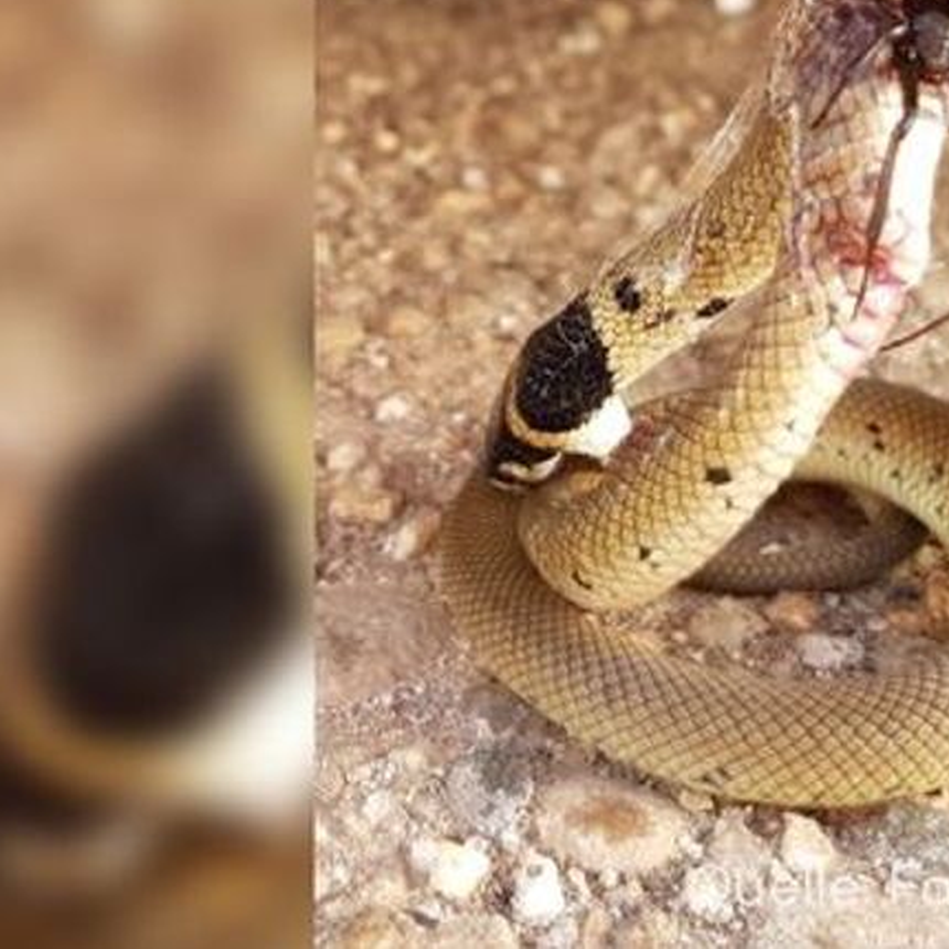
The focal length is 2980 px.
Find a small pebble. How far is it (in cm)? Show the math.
Position in the image: (608, 826)
Endpoints: (539, 813), (683, 839)
Apparent size = sqrt((683 - 539)**2 + (839 - 813)**2) = 146 px
Actual size ~ 1.2 cm
Depth = focal length * actual size / apparent size = 2980 * 1.2 / 146 = 24.5 cm
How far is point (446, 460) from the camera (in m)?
0.271
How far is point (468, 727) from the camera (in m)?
0.246
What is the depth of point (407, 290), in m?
0.285
